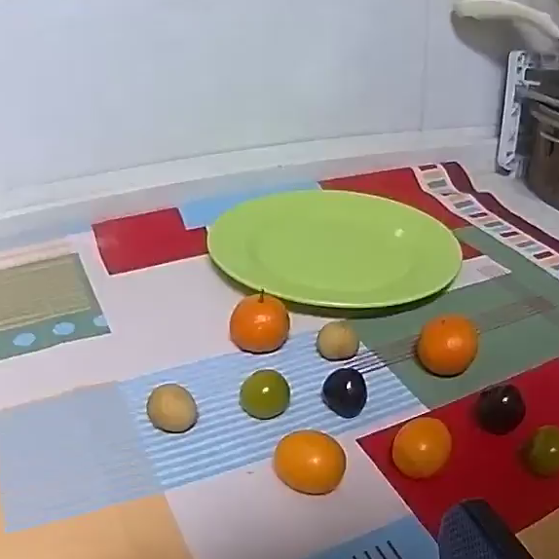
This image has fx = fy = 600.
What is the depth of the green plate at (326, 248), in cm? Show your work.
Real span ≈ 21.5 cm
Opposite edges: (207, 240), (460, 259)
Span in pixels = sqrt((460 - 207)^2 + (259 - 240)^2) = 254 px
Depth = focal length * real span / span in pixels = 600 * 21.5 / 254 = 50.8 cm
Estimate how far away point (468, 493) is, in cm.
28.6
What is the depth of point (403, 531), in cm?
27.2
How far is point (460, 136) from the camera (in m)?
0.659
